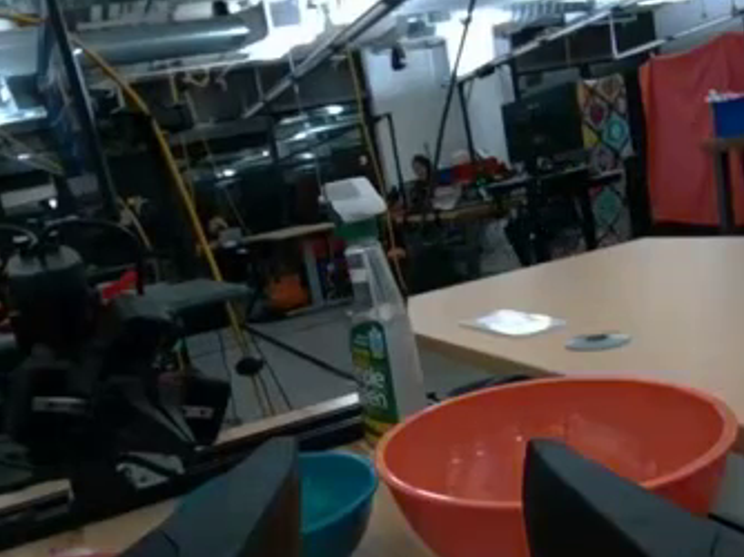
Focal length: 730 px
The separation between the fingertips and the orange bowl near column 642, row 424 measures 44.7 cm.
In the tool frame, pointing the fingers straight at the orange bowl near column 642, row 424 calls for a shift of 20.4 cm to the right and 17.3 cm down.
